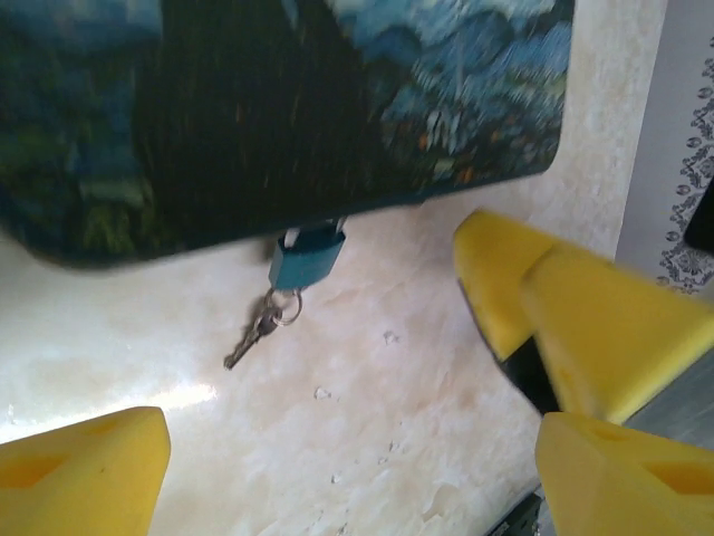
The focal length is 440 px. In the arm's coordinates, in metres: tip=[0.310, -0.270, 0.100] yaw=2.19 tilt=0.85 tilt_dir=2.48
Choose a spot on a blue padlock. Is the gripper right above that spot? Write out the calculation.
Blue padlock: pixel (307, 258)
Where the gripper would land: (172, 332)
Gap right in the image ≈ 0.037 m
Gap up in the image ≈ 0.024 m
Image right, in the arm's axes = (cos(yaw), sin(yaw)) = (cos(2.19), sin(2.19)) = (-0.580, 0.814)
Image up, in the arm's axes = (-sin(yaw), cos(yaw)) = (-0.814, -0.580)
Move = gap right * image right + gap up * image up = 0.037 * (-0.580, 0.814) + 0.024 * (-0.814, -0.580) = (-0.041, 0.016) m
New position = tip + move = (0.310, -0.270) + (-0.041, 0.016) = (0.269, -0.254) m
Distance to move = sqrt((-0.041)^2 + 0.016^2) = 0.044 m
Lined up (within 0.02 m)? 0.044 >= 0.02, so no
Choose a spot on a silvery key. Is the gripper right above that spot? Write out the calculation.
Silvery key: pixel (252, 335)
Where the gripper would land: (172, 332)
Gap right in the image ≈ 0.031 m
Gap up in the image ≈ -0.010 m
Image right, in the arm's axes = (cos(yaw), sin(yaw)) = (cos(2.19), sin(2.19)) = (-0.580, 0.814)
Image up, in the arm's axes = (-sin(yaw), cos(yaw)) = (-0.814, -0.580)
Move = gap right * image right + gap up * image up = 0.031 * (-0.580, 0.814) + (-0.010) * (-0.814, -0.580) = (-0.010, 0.031) m
New position = tip + move = (0.310, -0.270) + (-0.010, 0.031) = (0.300, -0.239) m
Distance to move = sqrt((-0.010)^2 + 0.031^2) = 0.033 m
Lined up (within 0.02 m)? 0.033 >= 0.02, so no
